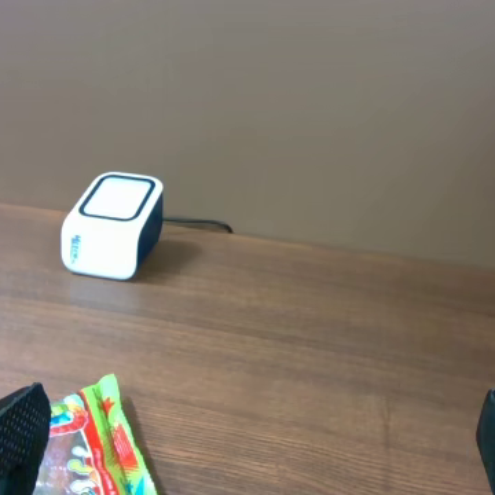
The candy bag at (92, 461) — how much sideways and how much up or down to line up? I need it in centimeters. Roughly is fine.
left by 10 cm, then down by 15 cm
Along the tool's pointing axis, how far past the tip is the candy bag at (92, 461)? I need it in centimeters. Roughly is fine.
about 11 cm
